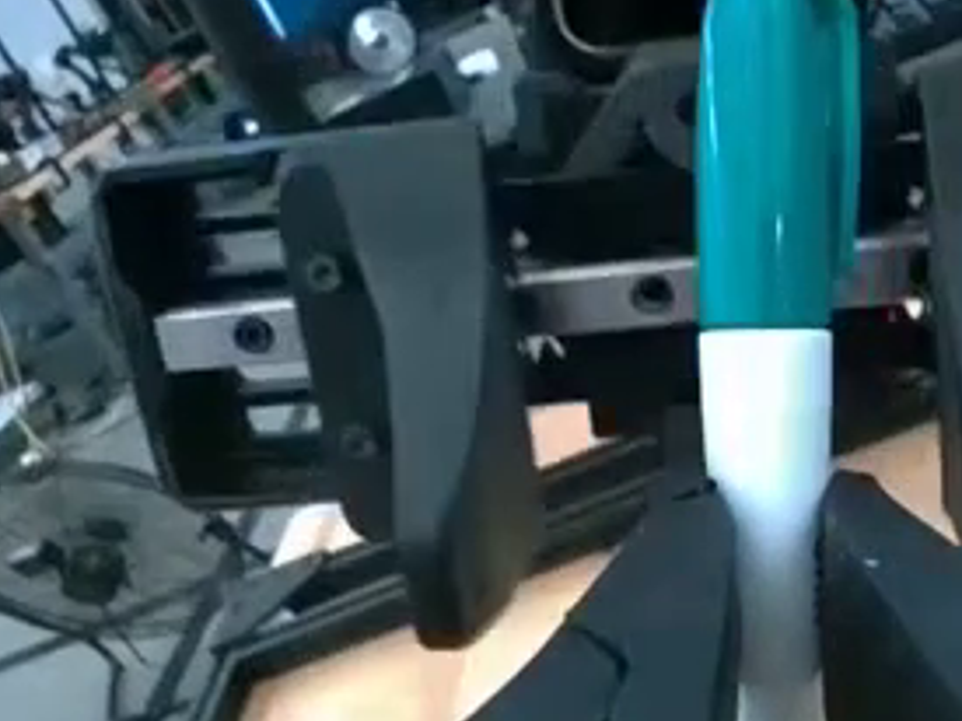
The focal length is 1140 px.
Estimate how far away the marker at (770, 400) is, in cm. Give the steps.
Actual size ≈ 1.1 cm
Edges: (701, 400), (830, 400)
Size in pixels = 830 − 701 = 129 px
Distance = focal length × actual size / size in pixels = 1140 × 1.1 / 129 = 9.7 cm
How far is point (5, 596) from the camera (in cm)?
213.8
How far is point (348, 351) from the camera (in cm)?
16.0
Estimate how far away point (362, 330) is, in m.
0.158
